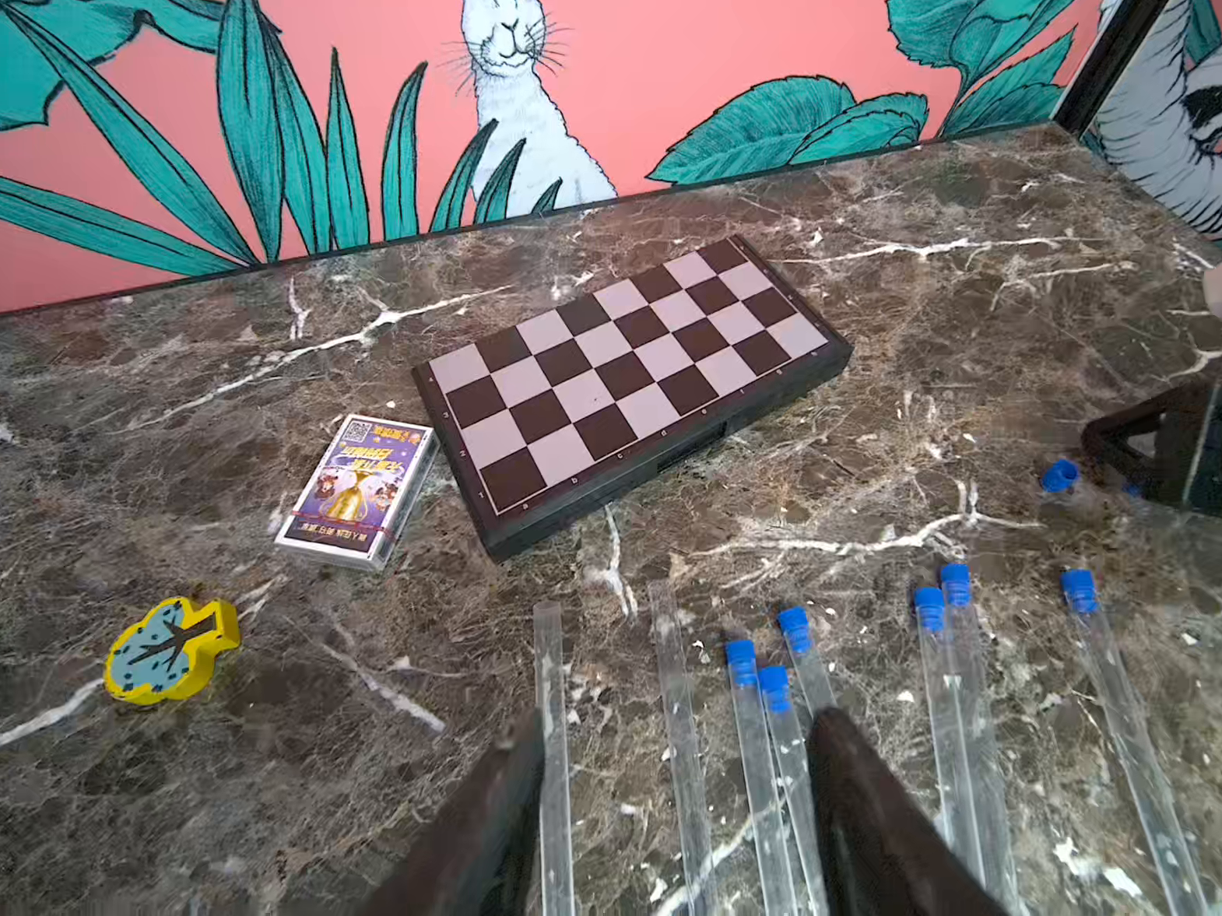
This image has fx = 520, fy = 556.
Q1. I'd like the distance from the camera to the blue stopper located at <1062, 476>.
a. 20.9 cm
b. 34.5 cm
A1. b

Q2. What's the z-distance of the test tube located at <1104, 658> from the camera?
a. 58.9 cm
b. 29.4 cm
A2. b

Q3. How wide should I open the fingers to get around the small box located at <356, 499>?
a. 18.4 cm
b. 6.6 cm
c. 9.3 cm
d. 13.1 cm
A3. b

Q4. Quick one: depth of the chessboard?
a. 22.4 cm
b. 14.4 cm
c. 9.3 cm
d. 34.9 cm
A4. d

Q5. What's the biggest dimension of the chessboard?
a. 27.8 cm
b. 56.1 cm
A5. a

